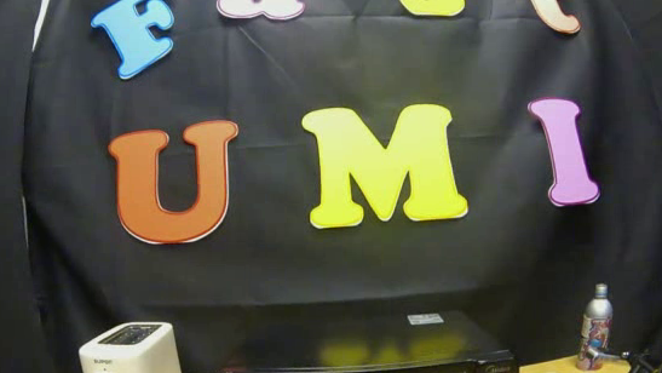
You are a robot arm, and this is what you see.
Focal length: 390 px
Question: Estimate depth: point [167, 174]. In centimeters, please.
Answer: 77.6 centimeters

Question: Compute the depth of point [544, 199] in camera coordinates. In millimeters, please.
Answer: 754 millimeters

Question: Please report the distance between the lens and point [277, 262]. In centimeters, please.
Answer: 74.5 centimeters

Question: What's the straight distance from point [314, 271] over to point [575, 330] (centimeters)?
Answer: 61.5 centimeters

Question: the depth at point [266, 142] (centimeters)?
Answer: 80.1 centimeters

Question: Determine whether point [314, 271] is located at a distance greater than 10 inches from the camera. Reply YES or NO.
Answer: YES

